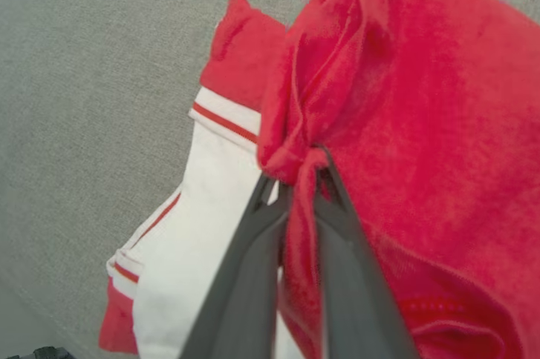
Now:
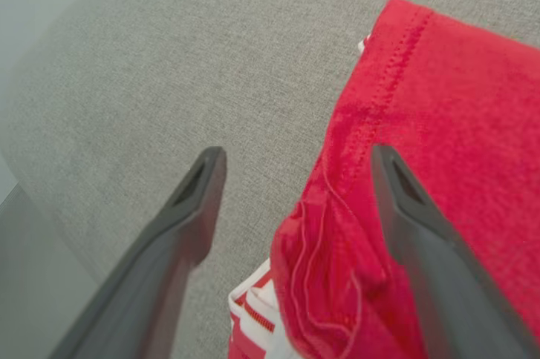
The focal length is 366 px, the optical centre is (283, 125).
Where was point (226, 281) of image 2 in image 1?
[108, 251]
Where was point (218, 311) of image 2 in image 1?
[101, 279]
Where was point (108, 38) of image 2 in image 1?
out of view
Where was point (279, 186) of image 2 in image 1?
[154, 161]
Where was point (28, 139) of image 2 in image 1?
out of view
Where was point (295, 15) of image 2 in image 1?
[171, 4]
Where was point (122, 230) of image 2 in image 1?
[9, 219]
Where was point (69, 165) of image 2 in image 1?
out of view
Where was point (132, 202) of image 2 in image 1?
[18, 192]
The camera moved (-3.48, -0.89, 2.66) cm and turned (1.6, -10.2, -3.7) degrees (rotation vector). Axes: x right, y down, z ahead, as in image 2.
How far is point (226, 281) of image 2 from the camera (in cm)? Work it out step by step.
Match in image 1: (108, 251)
Lens distortion: small
Without the rotation = (108, 251) rotated by (-1.6, 10.2, 3.7) degrees = (174, 245)
Disparity in x = 174 - 226 = -52 px
Pixels from centre = 174 - 283 = -109 px
Depth = (focal length * move right - pixels from centre * move ahead) / disparity = (366 * (-3.48) - (-109) * 2.66) / (-52) = (-1273.68 - (-289.94)) / (-52) = -983.74 / (-52) = 18.9 cm
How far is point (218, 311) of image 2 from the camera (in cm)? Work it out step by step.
Match in image 1: (101, 279)
Lens distortion: small
Without the rotation = (101, 279) rotated by (-1.6, 10.2, 3.7) degrees = (166, 270)
Disparity in x = 166 - 218 = -52 px
Pixels from centre = 166 - 283 = -117 px
Depth = (focal length * move right - pixels from centre * move ahead) / disparity = (366 * (-3.48) - (-117) * 2.66) / (-52) = (-1273.68 - (-311.22)) / (-52) = -962.46 / (-52) = 18.5 cm
